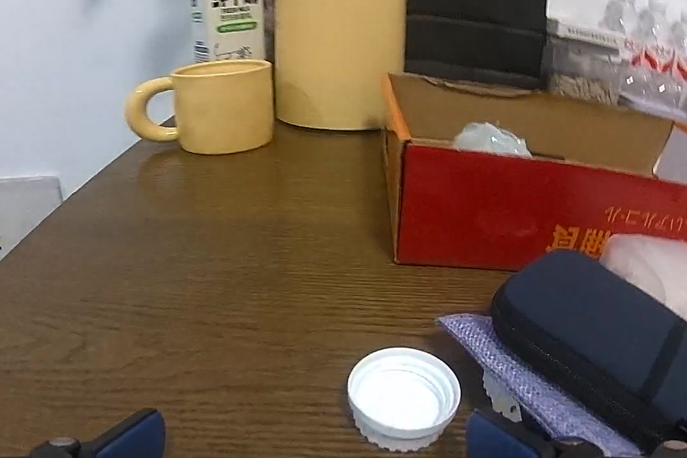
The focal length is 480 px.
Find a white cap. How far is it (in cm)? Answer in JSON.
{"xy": [403, 393], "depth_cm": 17.0}
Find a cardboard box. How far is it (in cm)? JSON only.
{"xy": [607, 170], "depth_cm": 21.3}
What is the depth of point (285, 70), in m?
0.46
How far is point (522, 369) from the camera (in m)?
0.16
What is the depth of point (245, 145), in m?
0.42
